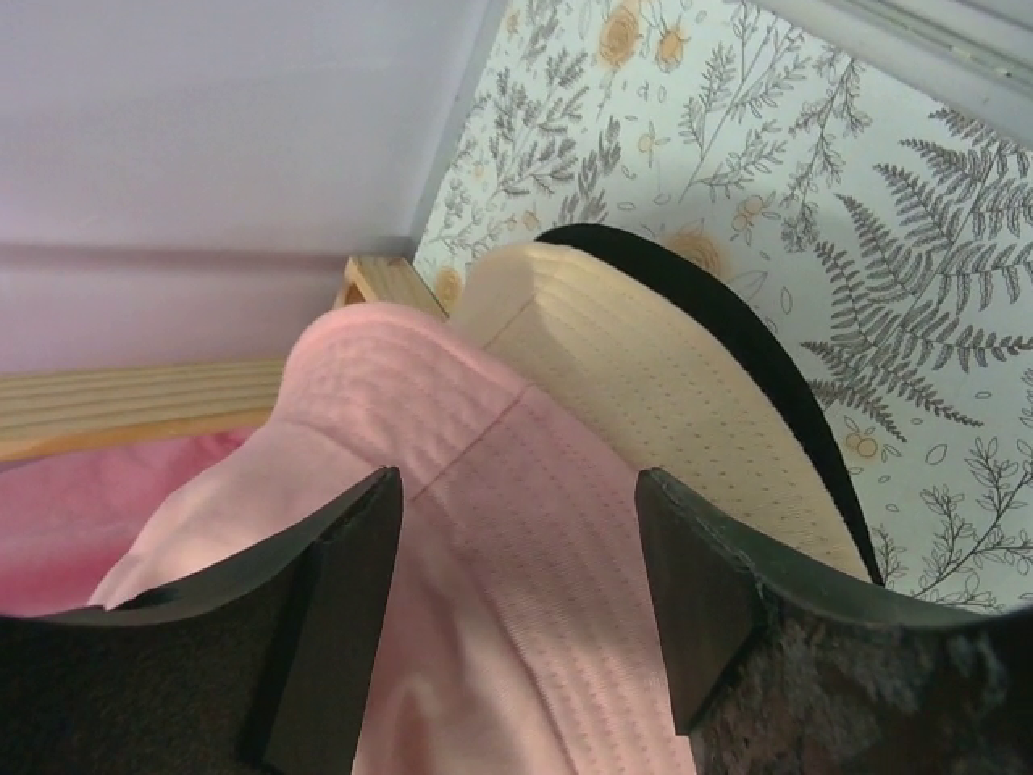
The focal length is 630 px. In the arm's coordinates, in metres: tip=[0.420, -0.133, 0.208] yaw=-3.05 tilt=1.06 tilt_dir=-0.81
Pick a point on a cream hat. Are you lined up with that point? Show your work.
Cream hat: at (633, 362)
Spot straight below the gripper: (575, 461)
Error right in the image ≈ -0.002 m
Error up in the image ≈ 0.024 m
Image right, in the arm's axes = (cos(yaw), sin(yaw)) = (cos(-3.05), sin(-3.05)) = (-0.996, -0.091)
Image up, in the arm's axes = (-sin(yaw), cos(yaw)) = (0.091, -0.996)
Move = error right · image right + error up · image up = -0.002 · (-0.996, -0.091) + 0.024 · (0.091, -0.996) = (0.004, -0.024) m
Target = tip + move = (0.420, -0.133) + (0.004, -0.024) = (0.424, -0.157) m
Distance to move = √(0.004² + (-0.024)²) = 0.024 m
Lined up (within 0.02 m)? 0.024 ≥ 0.02, so no
